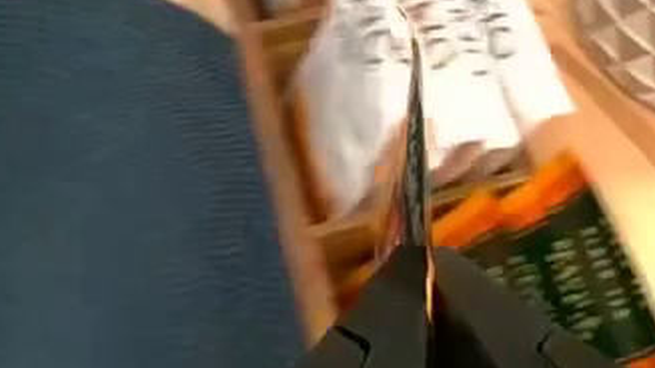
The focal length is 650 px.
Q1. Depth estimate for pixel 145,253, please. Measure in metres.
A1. 0.245 metres

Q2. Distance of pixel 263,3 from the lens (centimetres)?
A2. 25.9 centimetres

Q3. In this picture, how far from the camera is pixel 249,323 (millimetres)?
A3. 231 millimetres

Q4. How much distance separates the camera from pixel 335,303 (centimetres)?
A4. 19.7 centimetres

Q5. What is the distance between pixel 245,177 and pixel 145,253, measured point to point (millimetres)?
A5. 46 millimetres

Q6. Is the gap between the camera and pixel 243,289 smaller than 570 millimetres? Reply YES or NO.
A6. YES

